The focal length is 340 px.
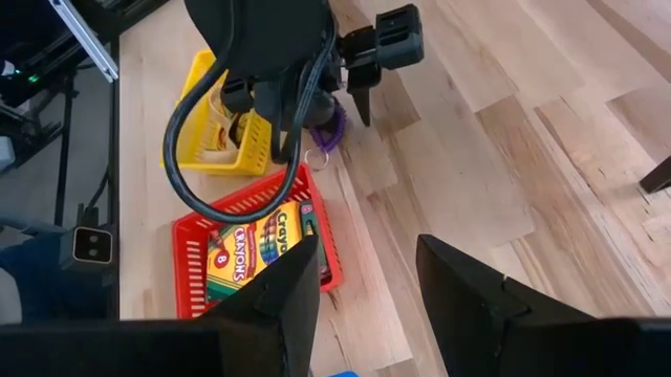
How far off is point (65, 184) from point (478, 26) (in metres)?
2.53

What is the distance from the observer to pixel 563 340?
47 mm

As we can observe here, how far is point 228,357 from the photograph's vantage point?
38 millimetres

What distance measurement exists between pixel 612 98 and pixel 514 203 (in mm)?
117

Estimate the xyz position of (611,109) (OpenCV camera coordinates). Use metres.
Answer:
(0.216, -0.066, 0.272)

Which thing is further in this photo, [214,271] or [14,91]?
[14,91]

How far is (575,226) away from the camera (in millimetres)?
255

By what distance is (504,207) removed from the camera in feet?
0.91

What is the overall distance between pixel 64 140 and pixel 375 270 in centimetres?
276.3

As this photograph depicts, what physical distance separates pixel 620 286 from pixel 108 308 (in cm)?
50.9

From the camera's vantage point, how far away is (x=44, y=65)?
66.7cm

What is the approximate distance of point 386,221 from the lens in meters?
0.31

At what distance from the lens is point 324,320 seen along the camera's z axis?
11.95 inches

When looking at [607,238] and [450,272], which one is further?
[607,238]

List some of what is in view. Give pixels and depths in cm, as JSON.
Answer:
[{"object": "crayon box", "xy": [252, 251], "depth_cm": 30.6}]

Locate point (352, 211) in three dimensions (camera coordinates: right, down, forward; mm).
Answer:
(9, 19, 329)

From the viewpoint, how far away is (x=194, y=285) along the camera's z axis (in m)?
0.32

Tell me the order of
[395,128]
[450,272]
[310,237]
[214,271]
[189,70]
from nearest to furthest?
[450,272] → [310,237] → [214,271] → [395,128] → [189,70]
